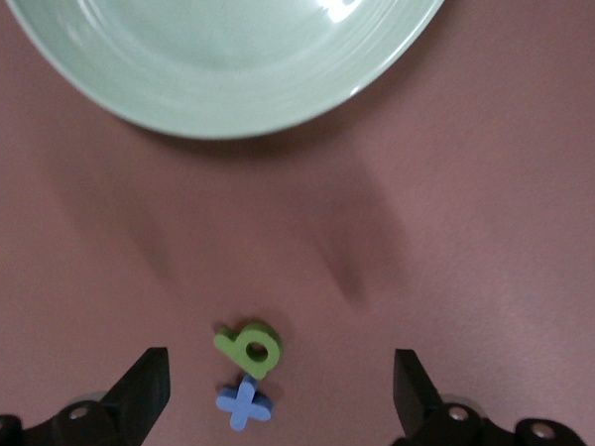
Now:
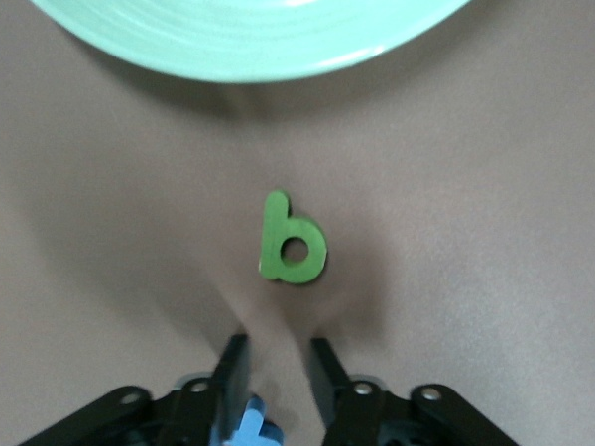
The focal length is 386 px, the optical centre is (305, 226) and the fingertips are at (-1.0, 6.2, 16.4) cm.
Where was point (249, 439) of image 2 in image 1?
[244, 406]
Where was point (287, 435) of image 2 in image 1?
[274, 403]
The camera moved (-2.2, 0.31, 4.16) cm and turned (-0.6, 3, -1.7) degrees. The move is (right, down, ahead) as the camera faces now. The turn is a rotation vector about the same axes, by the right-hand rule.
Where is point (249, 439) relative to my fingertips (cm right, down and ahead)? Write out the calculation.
Match in image 1: (244, 406)
Lens distortion: small
Corrected for the turn = (244, 406) rotated by (0.6, -3, 1.7) degrees = (218, 401)
Disparity in y = 401 - 439 = -38 px
Pixels from centre = 401 - 226 = 175 px
Depth = (focal length * move down - pixels from centre * move ahead) / disparity = (386 * 0.31 - 175 * 4.16) / (-38) = (119.66 - 728) / (-38) = -608.34 / (-38) = 16.0 cm
Right of the camera = (x - centre x) * depth / focal length = (249 - 305) * 16.0 / 386 = -2.3 cm
Down from the camera = (y - centre y) * depth / focal length = (439 - 226) * 16.0 / 386 = 8.8 cm
From the fingertips = (right, down, depth) - fingertips = (-2.3, 8.8, 16.0) - (-1.0, 6.2, 16.4) = (-1.3, 2.6, -0.4) cm
If I closed now, would that point be between the fingertips? no
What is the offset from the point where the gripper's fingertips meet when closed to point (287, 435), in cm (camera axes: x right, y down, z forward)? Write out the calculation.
Match in image 1: (274, 403)
Lens distortion: small
Corrected for the turn = (274, 403) rotated by (0.6, -3, 1.7) degrees = (249, 398)
Disparity in x = 249 - 287 = -38 px
Pixels from centre = 249 - 305 = -56 px
Depth = (focal length * move right - pixels from centre * move ahead) / disparity = (386 * (-2.2) - (-56) * 4.16) / (-38) = (-849.2 - (-232.96)) / (-38) = -616.24 / (-38) = 16.2 cm
Right of the camera = (x - centre x) * depth / focal length = (287 - 305) * 16.2 / 386 = -0.8 cm
Down from the camera = (y - centre y) * depth / focal length = (435 - 226) * 16.2 / 386 = 8.8 cm
From the fingertips = (right, down, depth) - fingertips = (-0.8, 8.8, 16.2) - (-1.0, 6.2, 16.4) = (0.2, 2.6, -0.2) cm
If I closed now, would that point be between the fingertips? no
